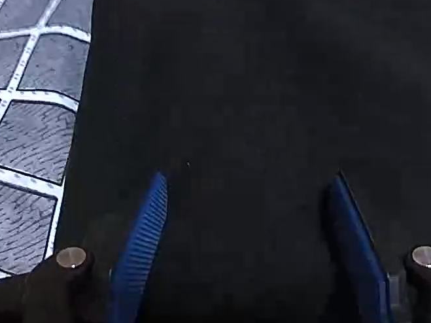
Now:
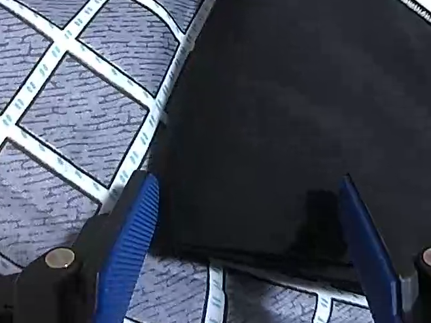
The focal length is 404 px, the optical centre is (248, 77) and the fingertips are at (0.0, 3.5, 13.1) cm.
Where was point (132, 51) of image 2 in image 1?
[29, 150]
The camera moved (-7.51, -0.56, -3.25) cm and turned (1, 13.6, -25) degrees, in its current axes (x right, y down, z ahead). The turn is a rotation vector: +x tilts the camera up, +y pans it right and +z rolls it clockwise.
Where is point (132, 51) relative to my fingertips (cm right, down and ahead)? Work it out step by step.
Match in image 1: (29, 150)
Lens distortion: too large to triangulate
Estimated depth ≈ 14.9 cm
Right of the camera = (x − centre x) × depth ÷ focal length = (132 − 248) × 14.9 ÷ 404 = -4.3 cm
Down from the camera = (y − centre y) × depth ÷ focal length = (51 − 77) × 14.9 ÷ 404 = -1.0 cm
Offset = (right, down, depth) − fingertips = (-4.3, -1.0, 14.9) − (0.0, 3.5, 13.1) = (-4.3, -4.5, 1.8) cm
Between the fingers? no
